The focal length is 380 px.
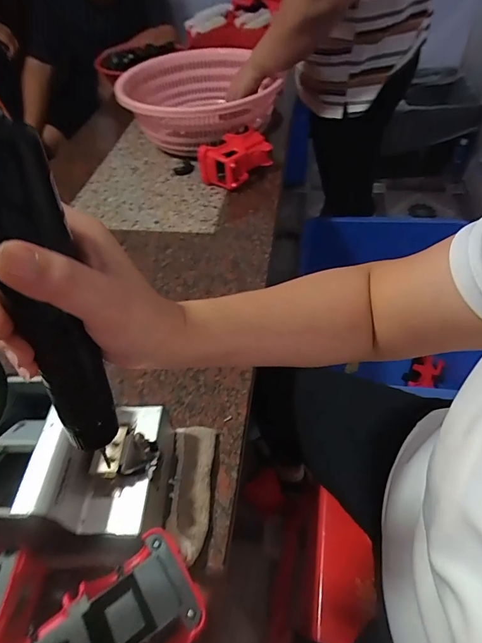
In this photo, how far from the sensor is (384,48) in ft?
2.60

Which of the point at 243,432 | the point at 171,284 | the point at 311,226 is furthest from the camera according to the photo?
the point at 311,226

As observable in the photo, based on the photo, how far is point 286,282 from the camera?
0.33 metres

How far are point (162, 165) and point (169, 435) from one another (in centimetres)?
70.2

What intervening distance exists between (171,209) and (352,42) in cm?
50.7

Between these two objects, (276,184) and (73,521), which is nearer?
(73,521)

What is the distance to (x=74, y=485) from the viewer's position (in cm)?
33.0

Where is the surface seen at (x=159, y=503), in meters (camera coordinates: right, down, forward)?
(-0.085, 0.189, 0.394)

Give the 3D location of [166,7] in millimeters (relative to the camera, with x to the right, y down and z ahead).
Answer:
(-244, -1029, 1262)

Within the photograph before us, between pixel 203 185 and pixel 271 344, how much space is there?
2.148 feet

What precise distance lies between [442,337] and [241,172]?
2.103ft

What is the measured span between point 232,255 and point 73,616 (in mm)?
538

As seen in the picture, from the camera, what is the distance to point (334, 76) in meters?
0.87

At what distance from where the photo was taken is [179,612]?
282mm

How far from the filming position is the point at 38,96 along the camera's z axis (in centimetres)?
145.7

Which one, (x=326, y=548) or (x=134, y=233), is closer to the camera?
(x=326, y=548)

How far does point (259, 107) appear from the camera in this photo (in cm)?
83.7

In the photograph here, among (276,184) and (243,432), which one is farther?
(276,184)

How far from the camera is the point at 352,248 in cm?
124.5

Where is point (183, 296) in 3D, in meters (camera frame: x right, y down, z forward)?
(-0.095, -0.042, 0.628)

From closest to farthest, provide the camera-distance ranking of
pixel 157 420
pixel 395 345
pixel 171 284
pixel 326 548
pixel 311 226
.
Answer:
pixel 395 345
pixel 157 420
pixel 326 548
pixel 171 284
pixel 311 226

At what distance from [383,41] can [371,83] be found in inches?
3.06

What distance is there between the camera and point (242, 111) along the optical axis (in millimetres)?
812
